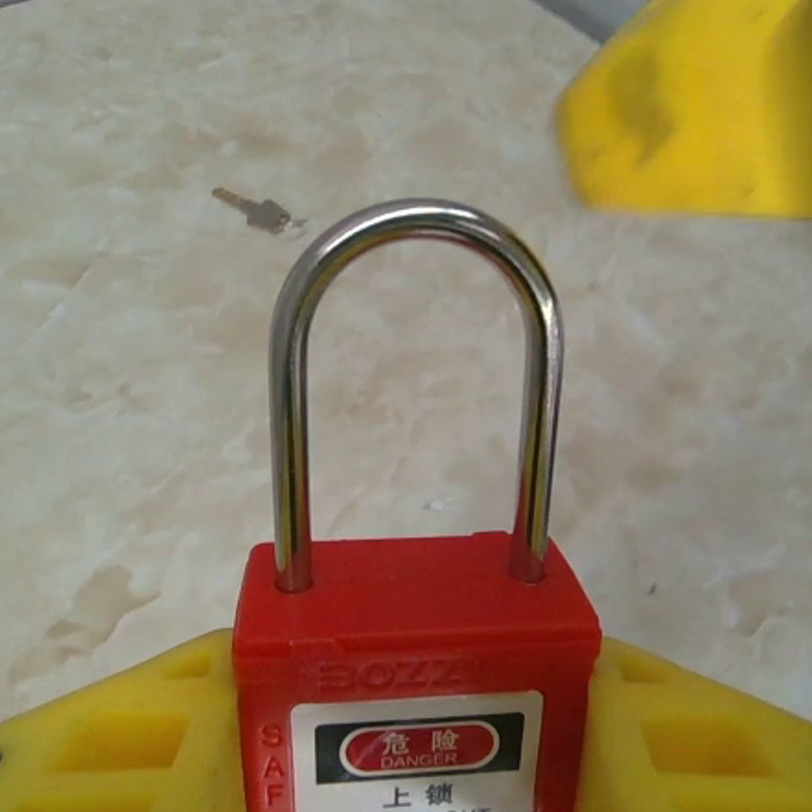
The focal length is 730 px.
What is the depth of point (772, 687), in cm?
33.5
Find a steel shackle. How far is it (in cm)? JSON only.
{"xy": [415, 225], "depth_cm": 8.1}
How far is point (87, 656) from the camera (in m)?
0.294
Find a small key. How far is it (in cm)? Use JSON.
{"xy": [256, 208], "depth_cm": 45.0}
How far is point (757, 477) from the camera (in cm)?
40.1
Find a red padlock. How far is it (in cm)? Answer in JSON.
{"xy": [415, 660], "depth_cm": 7.5}
